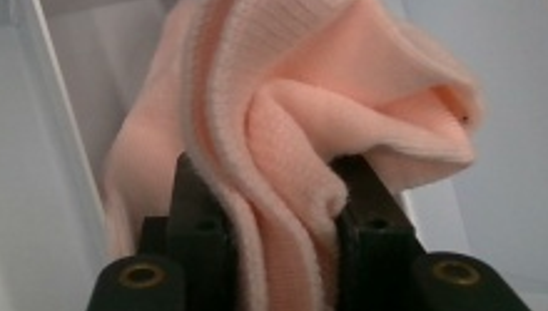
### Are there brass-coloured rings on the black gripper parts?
Yes, there are.

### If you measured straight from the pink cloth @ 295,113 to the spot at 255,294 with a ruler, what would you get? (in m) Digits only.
0.029

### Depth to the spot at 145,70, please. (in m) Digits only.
0.142

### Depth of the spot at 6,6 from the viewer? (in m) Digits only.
0.118

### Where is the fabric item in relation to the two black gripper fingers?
The fabric is held between the two black gripper fingers.

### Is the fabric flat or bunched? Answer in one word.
Bunched

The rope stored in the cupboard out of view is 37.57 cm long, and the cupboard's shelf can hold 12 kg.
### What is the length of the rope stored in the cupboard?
37.57 cm

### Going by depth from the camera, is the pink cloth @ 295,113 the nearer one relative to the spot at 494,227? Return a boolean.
true

